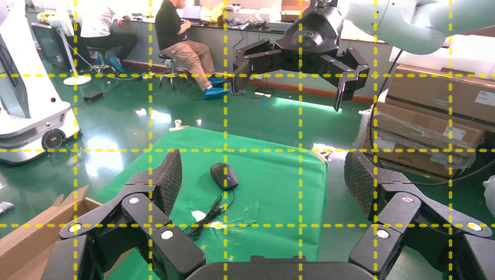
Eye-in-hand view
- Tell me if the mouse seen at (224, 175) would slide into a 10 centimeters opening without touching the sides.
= Yes
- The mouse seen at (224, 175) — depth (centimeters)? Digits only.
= 71.4
